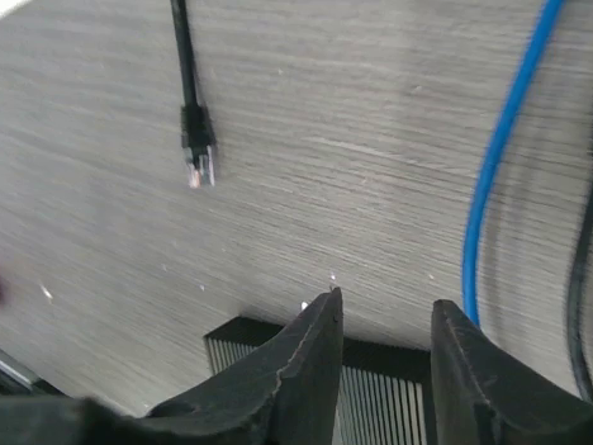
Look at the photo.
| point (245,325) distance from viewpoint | 32.0 cm |
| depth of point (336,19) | 24.0 cm |
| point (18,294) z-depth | 51.9 cm |
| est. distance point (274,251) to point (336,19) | 12.4 cm |
